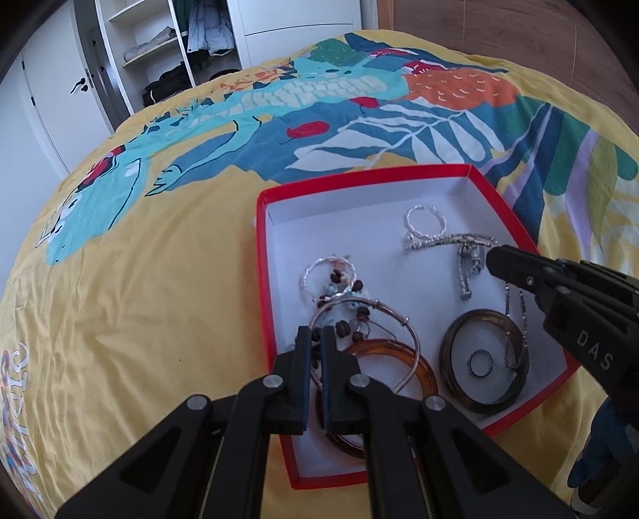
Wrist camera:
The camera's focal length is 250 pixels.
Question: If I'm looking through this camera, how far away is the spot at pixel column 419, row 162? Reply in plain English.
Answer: The spot at pixel column 419, row 162 is at a depth of 9.5 inches.

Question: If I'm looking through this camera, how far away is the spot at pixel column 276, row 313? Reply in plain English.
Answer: The spot at pixel column 276, row 313 is at a depth of 6.2 inches.

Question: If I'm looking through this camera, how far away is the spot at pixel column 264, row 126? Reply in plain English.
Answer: The spot at pixel column 264, row 126 is at a depth of 13.2 inches.

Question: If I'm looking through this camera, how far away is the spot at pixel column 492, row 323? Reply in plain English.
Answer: The spot at pixel column 492, row 323 is at a depth of 5.7 inches.

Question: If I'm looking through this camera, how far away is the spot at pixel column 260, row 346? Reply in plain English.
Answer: The spot at pixel column 260, row 346 is at a depth of 6.2 inches.

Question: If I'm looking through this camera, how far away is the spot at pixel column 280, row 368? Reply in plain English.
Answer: The spot at pixel column 280, row 368 is at a depth of 3.5 inches.

